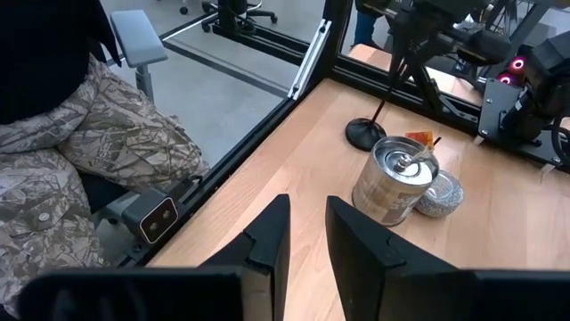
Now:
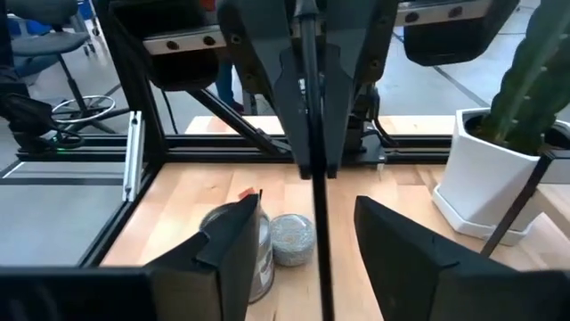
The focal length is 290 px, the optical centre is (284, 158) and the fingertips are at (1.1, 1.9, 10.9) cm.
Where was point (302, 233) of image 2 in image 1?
[451, 191]
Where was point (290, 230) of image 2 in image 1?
[440, 184]
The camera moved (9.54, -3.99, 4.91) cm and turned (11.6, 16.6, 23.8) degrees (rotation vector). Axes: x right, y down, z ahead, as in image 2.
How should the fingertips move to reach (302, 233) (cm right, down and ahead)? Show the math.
In image 1: (451, 191)
Lens distortion: small
Corrected for the turn = (451, 191) rotated by (-11.6, -16.6, -23.8) degrees = (367, 195)
Parallax in x = 367 - 302 = 65 px
Pixels from centre = 367 - 284 = 83 px
Depth = (focal length * move right - pixels from centre * move ahead) / parallax = (290 * 9.54 - 83 * 4.91) / 65 = (2766.6 - 407.53) / 65 = 2359.07 / 65 = 36.3 cm
Right of the camera = (x - centre x) * depth / focal length = (302 - 284) * 36.3 / 290 = 2.3 cm
Down from the camera = (y - centre y) * depth / focal length = (233 - 158) * 36.3 / 290 = 9.4 cm
From the fingertips = (right, down, depth) - fingertips = (2.3, 9.4, 36.3) - (1.1, 1.9, 10.9) = (1.2, 7.5, 25.4) cm
Between the fingers? no
